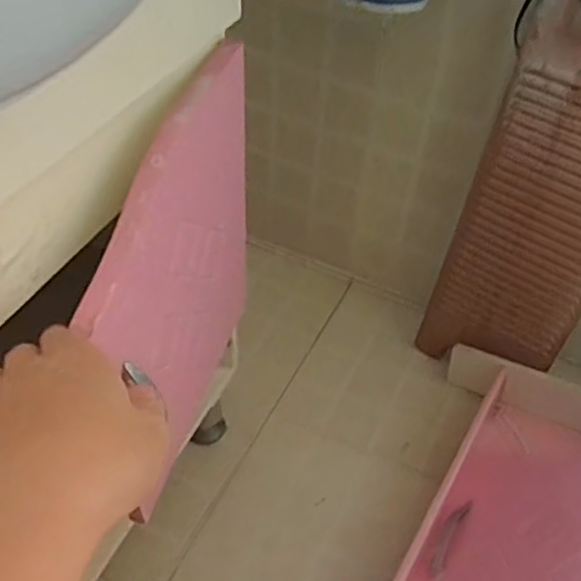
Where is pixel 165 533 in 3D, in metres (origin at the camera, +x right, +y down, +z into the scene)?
(-0.141, 0.278, 0.699)

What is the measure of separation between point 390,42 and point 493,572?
24.54 inches

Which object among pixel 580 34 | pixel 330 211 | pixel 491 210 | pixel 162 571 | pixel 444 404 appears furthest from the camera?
pixel 330 211

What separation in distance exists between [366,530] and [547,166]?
0.475 metres

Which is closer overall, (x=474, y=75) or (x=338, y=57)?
(x=474, y=75)

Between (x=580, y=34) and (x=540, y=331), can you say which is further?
(x=540, y=331)

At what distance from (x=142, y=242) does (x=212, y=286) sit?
0.526 ft

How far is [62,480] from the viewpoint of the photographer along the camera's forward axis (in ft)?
0.777

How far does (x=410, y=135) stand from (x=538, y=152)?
0.179 metres

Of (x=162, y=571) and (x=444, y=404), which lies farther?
(x=444, y=404)

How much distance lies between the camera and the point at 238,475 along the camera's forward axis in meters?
0.791

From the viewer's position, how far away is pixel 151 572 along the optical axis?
0.681 metres

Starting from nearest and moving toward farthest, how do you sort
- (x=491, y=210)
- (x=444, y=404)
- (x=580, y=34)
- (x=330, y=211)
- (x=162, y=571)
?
(x=580, y=34) < (x=162, y=571) < (x=491, y=210) < (x=444, y=404) < (x=330, y=211)

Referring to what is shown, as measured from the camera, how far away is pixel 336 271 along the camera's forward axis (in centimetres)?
101.6

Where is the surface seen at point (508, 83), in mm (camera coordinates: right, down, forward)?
(239, -223, 692)

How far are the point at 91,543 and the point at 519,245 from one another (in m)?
0.659

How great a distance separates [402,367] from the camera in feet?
2.956

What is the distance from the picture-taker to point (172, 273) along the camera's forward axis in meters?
0.454

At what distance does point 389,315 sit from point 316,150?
0.268m

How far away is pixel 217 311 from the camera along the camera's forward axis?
0.577m

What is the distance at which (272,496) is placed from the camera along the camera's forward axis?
77.6cm

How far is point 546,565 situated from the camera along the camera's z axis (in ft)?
2.071

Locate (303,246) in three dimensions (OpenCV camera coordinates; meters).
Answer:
(0.023, -0.069, 1.042)
